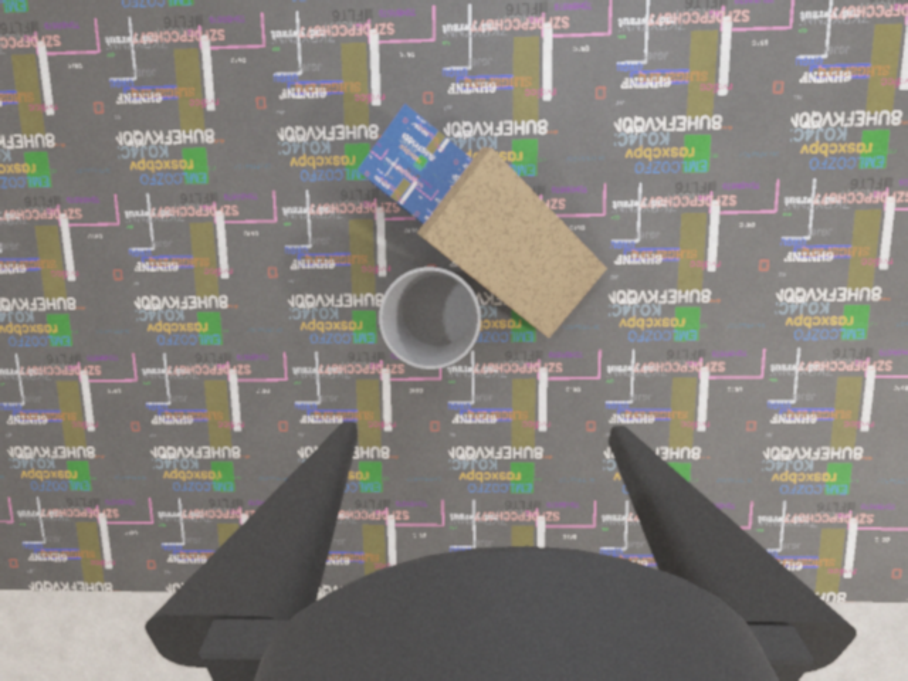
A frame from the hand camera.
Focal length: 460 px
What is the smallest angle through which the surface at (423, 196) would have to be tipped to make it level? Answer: about 0°
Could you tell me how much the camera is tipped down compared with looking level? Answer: about 82°
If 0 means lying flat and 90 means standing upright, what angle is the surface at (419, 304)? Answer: about 0°
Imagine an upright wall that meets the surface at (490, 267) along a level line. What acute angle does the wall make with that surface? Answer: about 62°
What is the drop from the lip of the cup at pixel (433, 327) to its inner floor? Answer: about 9.1 centimeters
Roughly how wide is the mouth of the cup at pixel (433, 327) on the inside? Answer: about 8.3 centimeters
